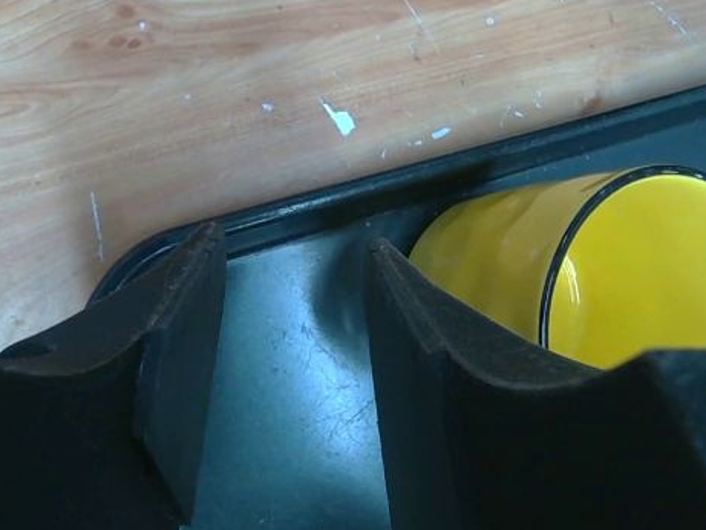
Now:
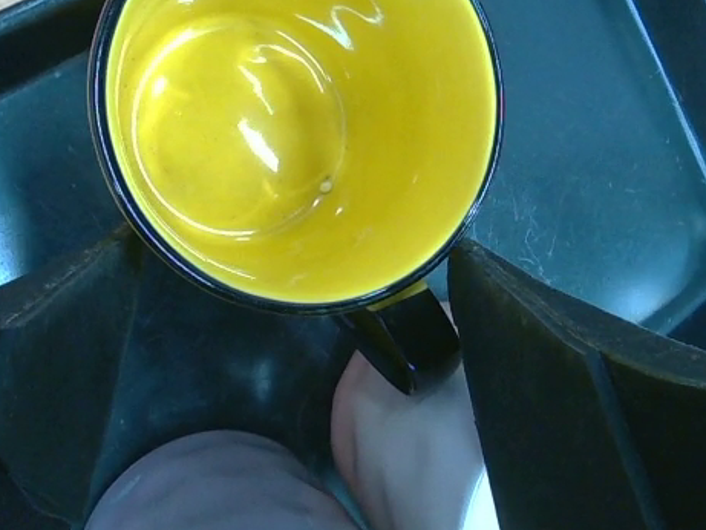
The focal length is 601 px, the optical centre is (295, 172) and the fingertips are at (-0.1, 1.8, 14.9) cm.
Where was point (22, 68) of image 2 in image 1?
[352, 215]
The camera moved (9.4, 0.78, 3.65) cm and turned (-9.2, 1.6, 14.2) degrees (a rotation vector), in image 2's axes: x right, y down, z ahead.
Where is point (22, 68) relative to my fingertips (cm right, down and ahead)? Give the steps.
In image 1: (352, 215)
Lens distortion: small
Without the rotation = (352, 215) rotated by (9.2, -1.6, -14.2) degrees = (332, 106)
Parallax in x = 332 − 22 = 310 px
Pixels from centre = 332 − 295 = 37 px
Depth = (focal length × move right − pixels from centre × move ahead) / parallax = (601 × 9.4 − 37 × 3.65) / 310 = (5649.4 − 135.05) / 310 = 5514.35 / 310 = 17.8 cm
Right of the camera = (x − centre x) × depth / focal length = (22 − 295) × 17.8 / 601 = -8.1 cm
Down from the camera = (y − centre y) × depth / focal length = (68 − 172) × 17.8 / 601 = -3.1 cm
Offset = (right, down, depth) − fingertips = (-8.1, -3.1, 17.8) − (-0.1, 1.8, 14.9) = (-8.0, -4.9, 2.9) cm
Between the fingers? no
